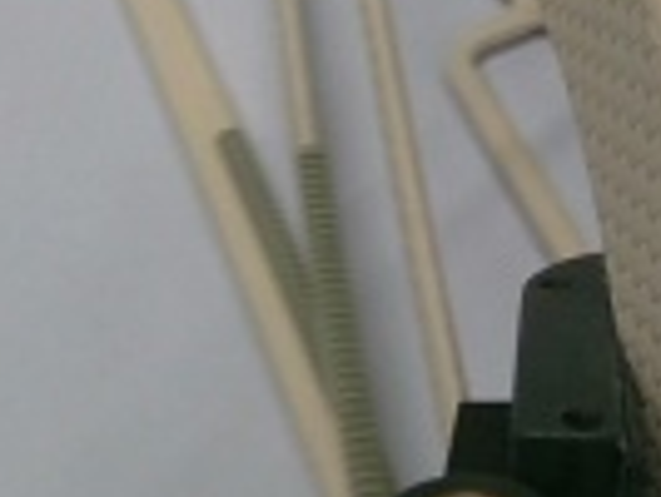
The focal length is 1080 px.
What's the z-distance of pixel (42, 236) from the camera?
It's 23.5 centimeters away.
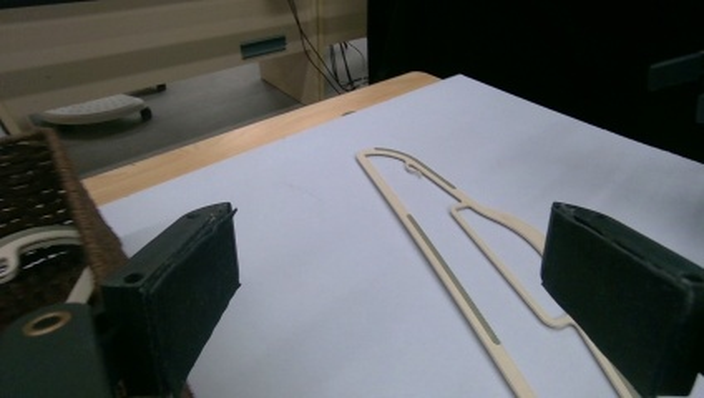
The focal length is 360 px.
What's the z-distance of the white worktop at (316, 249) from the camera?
It's 33.5 centimeters away.
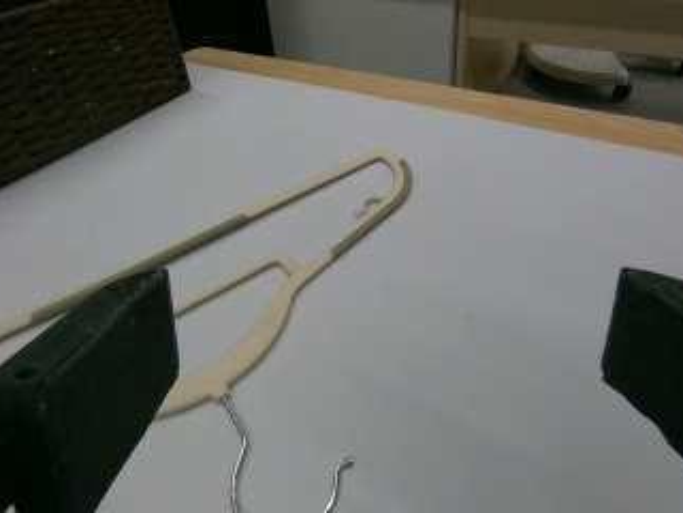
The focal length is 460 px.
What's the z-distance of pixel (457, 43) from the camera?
It's 140.7 centimeters away.
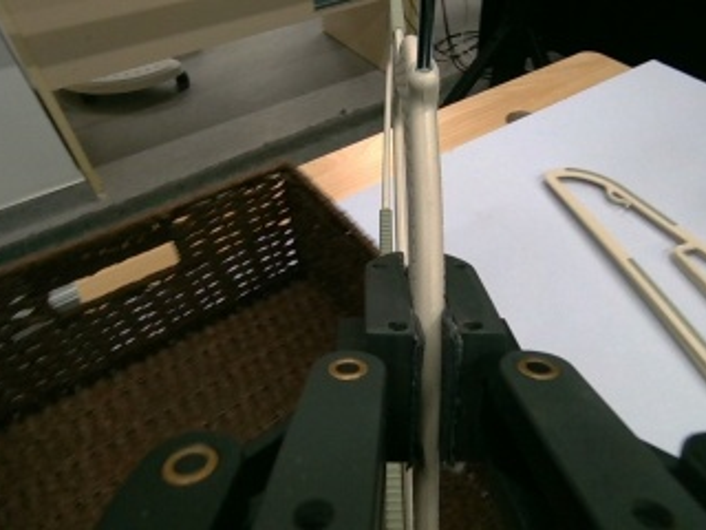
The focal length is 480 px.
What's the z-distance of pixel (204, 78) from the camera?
It's 182.3 centimeters away.
